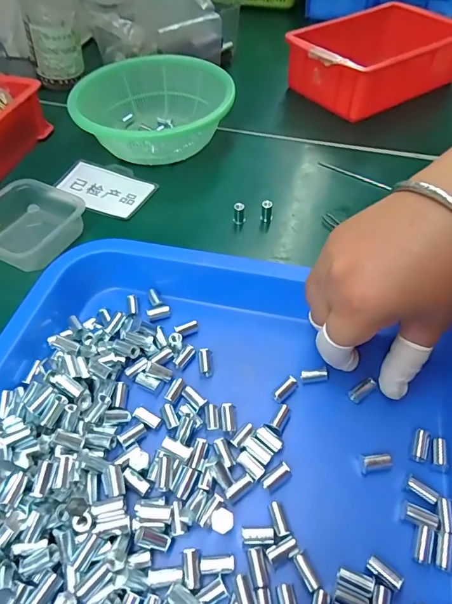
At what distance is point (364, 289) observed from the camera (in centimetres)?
20.8

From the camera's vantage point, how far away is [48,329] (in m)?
0.286

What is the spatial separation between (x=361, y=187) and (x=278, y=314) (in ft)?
0.603

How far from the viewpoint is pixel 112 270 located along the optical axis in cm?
30.8

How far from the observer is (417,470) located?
0.771ft

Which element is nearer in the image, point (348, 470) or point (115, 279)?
point (348, 470)

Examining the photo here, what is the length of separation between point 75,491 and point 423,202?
0.772 feet

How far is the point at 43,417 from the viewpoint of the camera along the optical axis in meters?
0.233

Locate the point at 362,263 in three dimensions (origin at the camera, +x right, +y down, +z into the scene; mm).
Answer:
(70, -20, 212)

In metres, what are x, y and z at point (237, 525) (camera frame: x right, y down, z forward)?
(0.006, 0.118, 0.218)

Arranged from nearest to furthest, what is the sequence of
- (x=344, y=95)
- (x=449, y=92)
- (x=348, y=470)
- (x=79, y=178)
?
(x=348, y=470)
(x=79, y=178)
(x=344, y=95)
(x=449, y=92)

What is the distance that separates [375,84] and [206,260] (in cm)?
30.7

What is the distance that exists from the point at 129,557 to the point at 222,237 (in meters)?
0.253

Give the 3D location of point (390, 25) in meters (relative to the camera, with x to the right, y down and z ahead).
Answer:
(0.222, -0.372, 0.556)

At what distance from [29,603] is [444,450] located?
22.5cm

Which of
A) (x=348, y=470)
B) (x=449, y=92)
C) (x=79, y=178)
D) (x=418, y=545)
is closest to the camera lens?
(x=418, y=545)

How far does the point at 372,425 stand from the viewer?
25.3 cm

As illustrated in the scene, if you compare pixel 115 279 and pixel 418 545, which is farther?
pixel 115 279

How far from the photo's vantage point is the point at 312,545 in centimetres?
21.2

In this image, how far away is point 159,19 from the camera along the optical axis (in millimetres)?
482

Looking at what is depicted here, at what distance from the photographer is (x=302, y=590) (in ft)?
0.652

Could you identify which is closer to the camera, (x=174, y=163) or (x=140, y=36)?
(x=174, y=163)

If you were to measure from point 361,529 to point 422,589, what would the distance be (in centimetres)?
3.5
